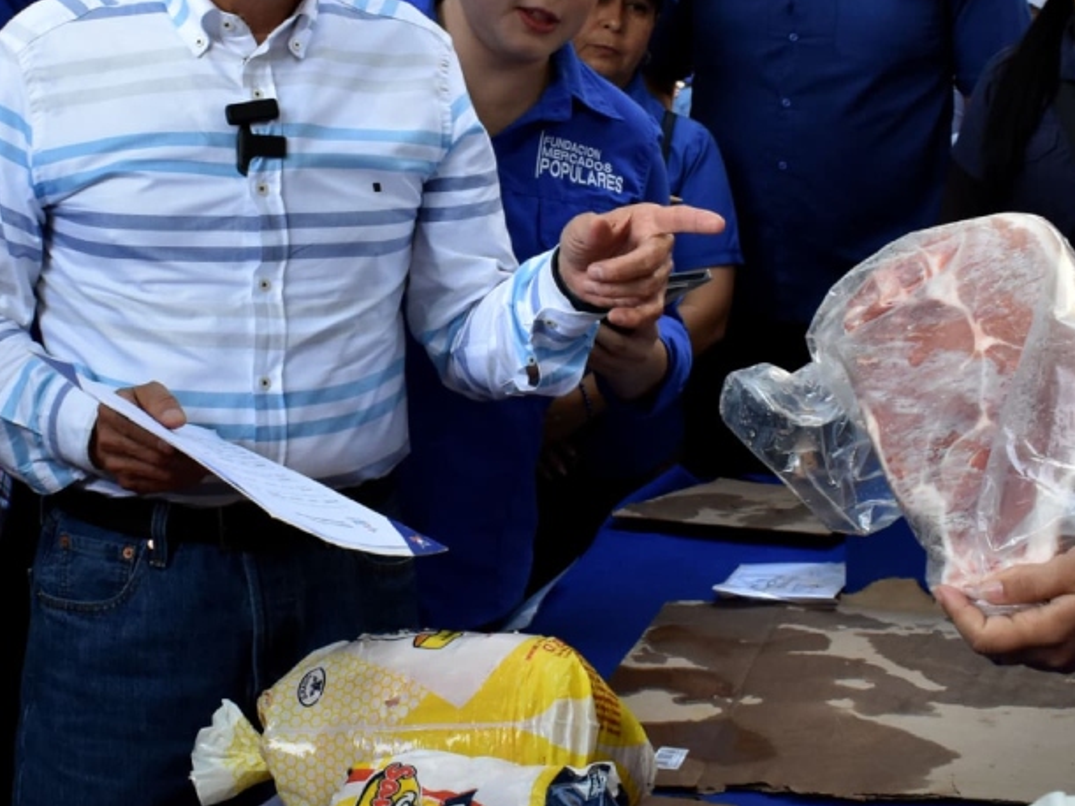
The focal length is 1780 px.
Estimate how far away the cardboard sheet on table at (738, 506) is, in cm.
285.0
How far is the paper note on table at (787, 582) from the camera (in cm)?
242.4
